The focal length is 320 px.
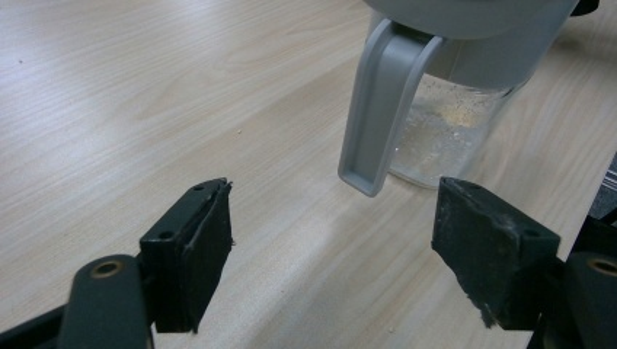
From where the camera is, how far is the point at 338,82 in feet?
0.808

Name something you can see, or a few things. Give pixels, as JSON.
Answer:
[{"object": "clear jar", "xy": [467, 95]}]

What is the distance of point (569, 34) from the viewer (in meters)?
0.313

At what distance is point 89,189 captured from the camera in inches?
6.81

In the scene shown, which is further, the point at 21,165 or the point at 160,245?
the point at 21,165

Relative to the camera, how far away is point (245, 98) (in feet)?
0.755

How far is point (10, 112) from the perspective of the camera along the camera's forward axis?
8.35 inches

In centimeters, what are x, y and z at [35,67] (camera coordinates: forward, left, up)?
(24.8, 21.6, 8.5)

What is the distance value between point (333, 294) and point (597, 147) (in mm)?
202

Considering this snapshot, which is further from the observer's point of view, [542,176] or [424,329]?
[542,176]

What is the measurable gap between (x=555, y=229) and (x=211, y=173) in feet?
0.619

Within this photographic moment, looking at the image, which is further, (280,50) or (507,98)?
(280,50)

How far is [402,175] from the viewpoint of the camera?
0.580 ft

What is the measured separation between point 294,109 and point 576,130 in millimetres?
196

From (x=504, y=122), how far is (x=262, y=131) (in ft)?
0.548

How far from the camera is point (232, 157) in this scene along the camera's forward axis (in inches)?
7.55

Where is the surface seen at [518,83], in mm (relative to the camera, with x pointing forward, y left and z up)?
(127, -85, 37)

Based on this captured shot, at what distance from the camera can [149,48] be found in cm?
27.2
